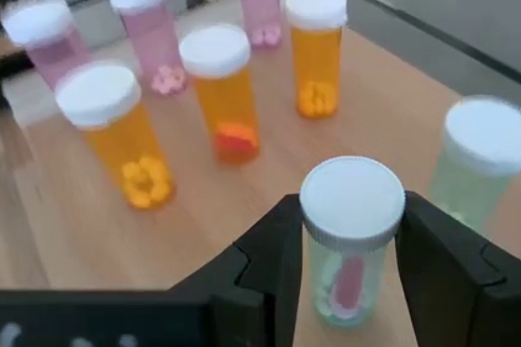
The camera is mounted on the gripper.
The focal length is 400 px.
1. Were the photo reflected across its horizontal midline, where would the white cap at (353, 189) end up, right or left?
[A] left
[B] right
[B] right
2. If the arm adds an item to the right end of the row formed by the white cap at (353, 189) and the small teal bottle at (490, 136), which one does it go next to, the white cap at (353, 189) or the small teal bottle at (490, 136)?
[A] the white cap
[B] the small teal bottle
[B] the small teal bottle
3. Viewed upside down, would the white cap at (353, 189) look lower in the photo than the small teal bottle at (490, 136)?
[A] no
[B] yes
[A] no
